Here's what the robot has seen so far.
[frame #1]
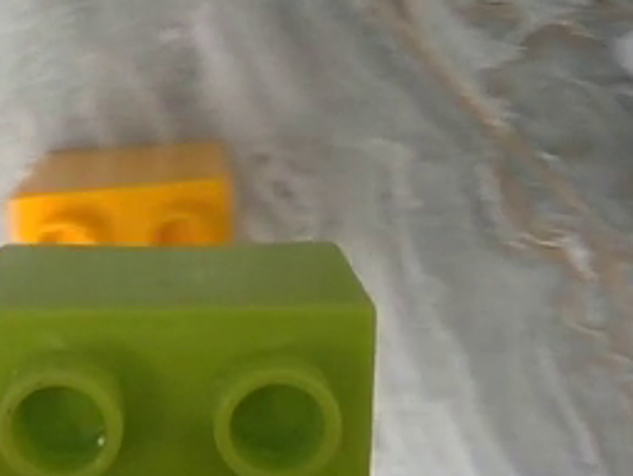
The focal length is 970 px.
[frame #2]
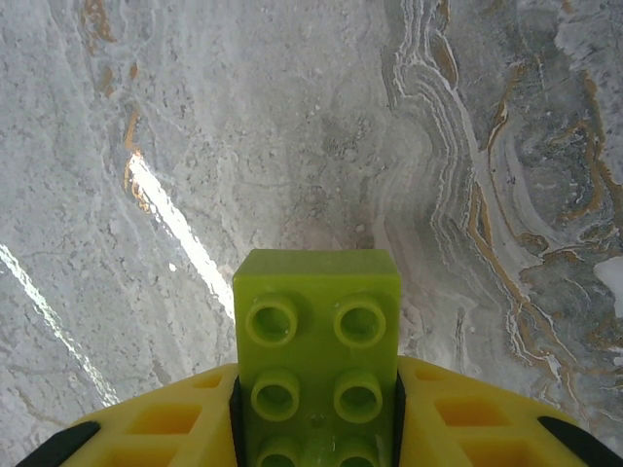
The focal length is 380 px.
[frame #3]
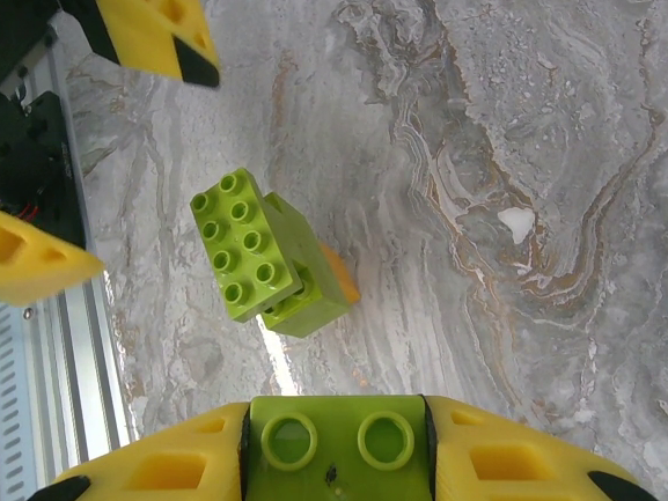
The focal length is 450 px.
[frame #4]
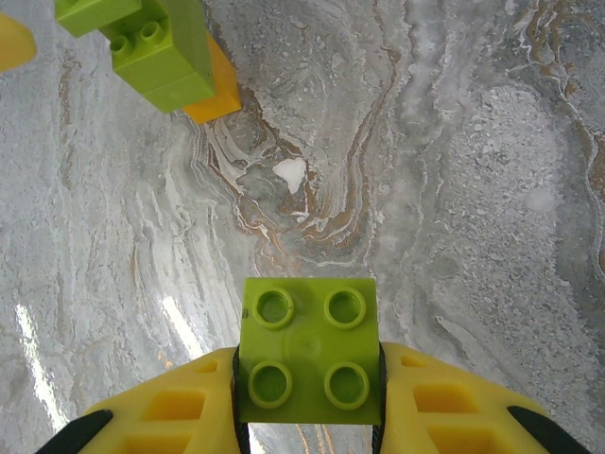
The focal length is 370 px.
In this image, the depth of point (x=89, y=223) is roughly 244 millimeters.
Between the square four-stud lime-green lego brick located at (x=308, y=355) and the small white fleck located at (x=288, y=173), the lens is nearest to the square four-stud lime-green lego brick.
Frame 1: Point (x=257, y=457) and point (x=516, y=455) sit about 129 millimeters from each other.
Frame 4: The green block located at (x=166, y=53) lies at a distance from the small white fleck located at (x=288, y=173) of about 86 millimeters.
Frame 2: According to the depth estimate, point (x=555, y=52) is 110 millimeters from the camera.
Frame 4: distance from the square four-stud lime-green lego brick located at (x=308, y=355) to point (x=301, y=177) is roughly 141 millimeters
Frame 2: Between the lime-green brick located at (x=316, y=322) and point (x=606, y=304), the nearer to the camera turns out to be the lime-green brick located at (x=316, y=322).
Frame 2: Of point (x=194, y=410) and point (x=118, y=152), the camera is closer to point (x=194, y=410).
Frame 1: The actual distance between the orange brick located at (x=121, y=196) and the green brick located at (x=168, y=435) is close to 66 millimeters.
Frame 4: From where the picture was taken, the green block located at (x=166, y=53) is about 161 millimeters away.
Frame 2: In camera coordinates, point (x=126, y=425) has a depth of 62 millimeters.
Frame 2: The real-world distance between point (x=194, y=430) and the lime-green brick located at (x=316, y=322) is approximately 29 millimeters.
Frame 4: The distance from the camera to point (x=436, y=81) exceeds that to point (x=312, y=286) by 116 millimeters.
